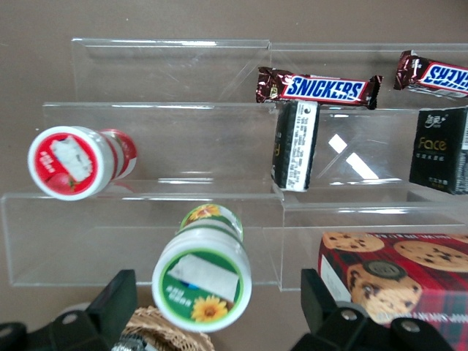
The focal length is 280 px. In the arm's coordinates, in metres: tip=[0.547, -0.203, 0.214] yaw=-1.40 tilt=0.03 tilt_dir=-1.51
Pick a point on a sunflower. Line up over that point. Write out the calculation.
Sunflower: pixel (210, 309)
Where the gripper would land: (219, 272)
Gap right in the image ≈ -0.007 m
Gap up in the image ≈ -0.020 m
Image right, in the arm's axes = (cos(yaw), sin(yaw)) = (cos(-1.40), sin(-1.40)) = (0.170, -0.985)
Image up, in the arm's axes = (-sin(yaw), cos(yaw)) = (0.985, 0.170)
Move = gap right · image right + gap up · image up = -0.007 · (0.170, -0.985) + (-0.020) · (0.985, 0.170) = (-0.021, 0.003) m
New position = tip + move = (0.547, -0.203) + (-0.021, 0.003) = (0.526, -0.200) m
Length of the move = √((-0.021)² + 0.003²) = 0.021 m
Lined up already (within 0.02 m)? 0.021 ≥ 0.02, so no
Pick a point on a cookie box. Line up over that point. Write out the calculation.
Cookie box: pixel (395, 281)
Where the gripper would land: (219, 272)
Gap right in the image ≈ 0.101 m
Gap up in the image ≈ -0.012 m
Image right, in the arm's axes = (cos(yaw), sin(yaw)) = (cos(-1.40), sin(-1.40)) = (0.170, -0.985)
Image up, in the arm's axes = (-sin(yaw), cos(yaw)) = (0.985, 0.170)
Move = gap right · image right + gap up · image up = 0.101 · (0.170, -0.985) + (-0.012) · (0.985, 0.170) = (0.005, -0.102) m
New position = tip + move = (0.547, -0.203) + (0.005, -0.102) = (0.552, -0.305) m
Length of the move = √(0.005² + (-0.102)²) = 0.102 m
Lined up already (within 0.02 m)? 0.102 ≥ 0.02, so no
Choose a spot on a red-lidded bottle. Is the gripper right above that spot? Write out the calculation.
Red-lidded bottle: pixel (73, 162)
Where the gripper would land: (219, 272)
Gap right in the image ≈ -0.106 m
Gap up in the image ≈ 0.059 m
Image right, in the arm's axes = (cos(yaw), sin(yaw)) = (cos(-1.40), sin(-1.40)) = (0.170, -0.985)
Image up, in the arm's axes = (-sin(yaw), cos(yaw)) = (0.985, 0.170)
Move = gap right · image right + gap up · image up = -0.106 · (0.170, -0.985) + 0.059 · (0.985, 0.170) = (0.040, 0.114) m
New position = tip + move = (0.547, -0.203) + (0.040, 0.114) = (0.587, -0.089) m
Length of the move = √(0.040² + 0.114²) = 0.121 m
Lined up (within 0.02 m)? 0.121 ≥ 0.02, so no
